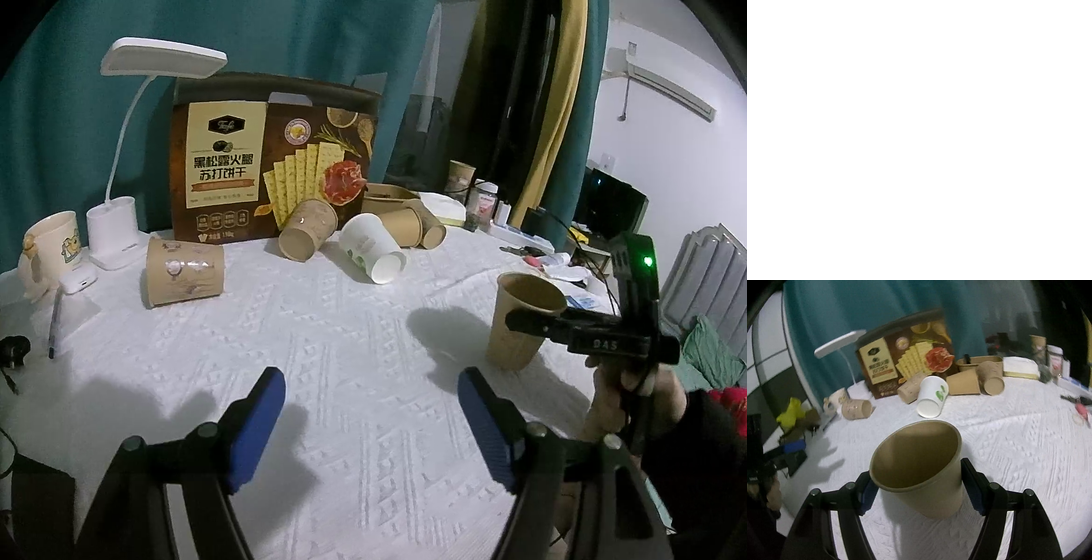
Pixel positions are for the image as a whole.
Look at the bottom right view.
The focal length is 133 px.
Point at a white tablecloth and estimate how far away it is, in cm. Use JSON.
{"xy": [1016, 452], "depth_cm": 15.5}
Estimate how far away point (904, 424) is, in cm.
30.0
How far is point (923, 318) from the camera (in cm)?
29.5
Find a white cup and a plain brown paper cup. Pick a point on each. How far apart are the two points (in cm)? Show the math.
White cup: pixel (933, 397), depth ~ 26.2 cm
Plain brown paper cup: pixel (919, 470), depth ~ 13.1 cm
Difference across the image ~ 10.4 cm
Depth difference = 26.2 - 13.1 = 13.1 cm
Straight-line distance = sqrt(difference across the image**2 + depth difference**2) = sqrt(10.4**2 + 13.1**2) = 16.7 cm
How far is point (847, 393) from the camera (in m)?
0.56
